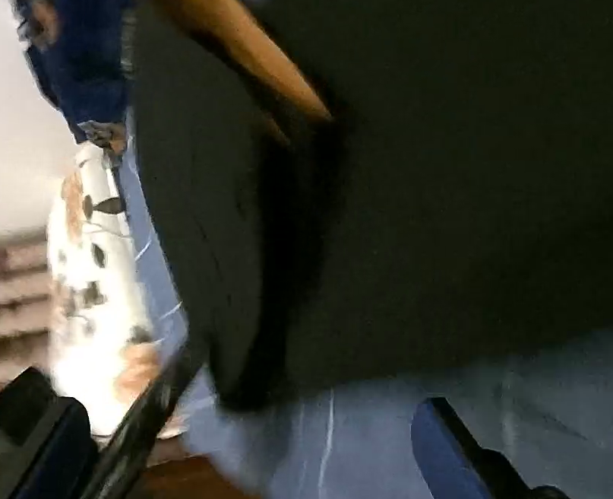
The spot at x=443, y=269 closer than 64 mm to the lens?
no

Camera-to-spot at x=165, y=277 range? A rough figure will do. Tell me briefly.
About 569 mm from the camera.

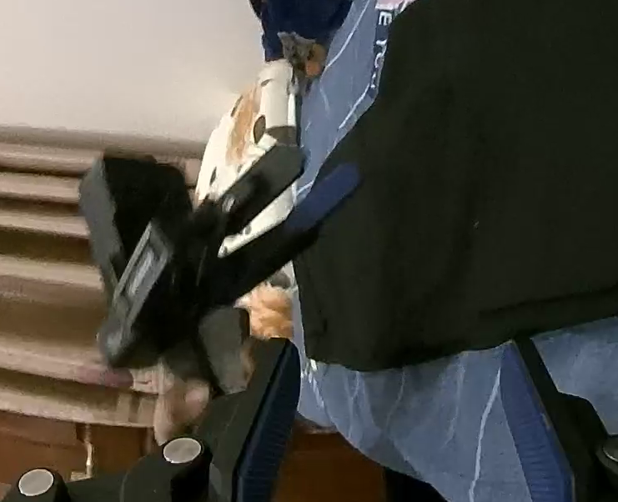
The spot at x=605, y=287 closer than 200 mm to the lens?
yes

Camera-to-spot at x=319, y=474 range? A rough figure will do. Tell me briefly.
About 1220 mm from the camera.

